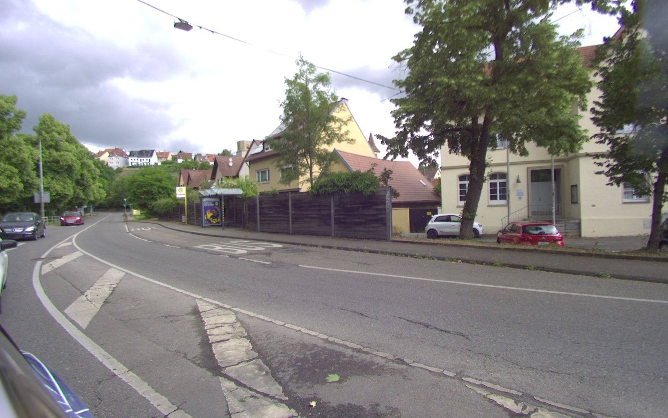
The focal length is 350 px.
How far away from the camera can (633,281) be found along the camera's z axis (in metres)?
6.56

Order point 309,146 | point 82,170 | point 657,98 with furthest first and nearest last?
1. point 82,170
2. point 309,146
3. point 657,98

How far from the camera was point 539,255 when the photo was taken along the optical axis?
29.7 feet

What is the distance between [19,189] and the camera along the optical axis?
111 ft

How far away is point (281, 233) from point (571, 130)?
1313cm

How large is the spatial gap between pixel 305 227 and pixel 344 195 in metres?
3.04

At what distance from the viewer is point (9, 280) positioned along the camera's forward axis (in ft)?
25.6

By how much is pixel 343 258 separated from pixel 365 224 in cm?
374

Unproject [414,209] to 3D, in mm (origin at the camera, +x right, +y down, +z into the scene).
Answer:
(7669, 143, 30921)

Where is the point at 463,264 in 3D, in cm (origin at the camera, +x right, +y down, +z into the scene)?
(344, 139, 884)

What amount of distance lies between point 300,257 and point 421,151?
286 inches

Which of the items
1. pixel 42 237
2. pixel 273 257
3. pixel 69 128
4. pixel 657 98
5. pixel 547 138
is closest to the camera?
pixel 657 98

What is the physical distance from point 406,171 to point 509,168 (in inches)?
649

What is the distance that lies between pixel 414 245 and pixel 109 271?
922cm

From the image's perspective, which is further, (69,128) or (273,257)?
(69,128)

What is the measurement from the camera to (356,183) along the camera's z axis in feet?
45.7

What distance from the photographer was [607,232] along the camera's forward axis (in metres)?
19.2

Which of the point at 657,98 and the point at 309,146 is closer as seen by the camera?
the point at 657,98

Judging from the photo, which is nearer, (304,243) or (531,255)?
(531,255)

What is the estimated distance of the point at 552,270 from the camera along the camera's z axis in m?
7.65

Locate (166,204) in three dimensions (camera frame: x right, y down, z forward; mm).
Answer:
(-19217, -367, 41176)

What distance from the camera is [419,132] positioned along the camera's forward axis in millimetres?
15392

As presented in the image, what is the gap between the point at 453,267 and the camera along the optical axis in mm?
8581
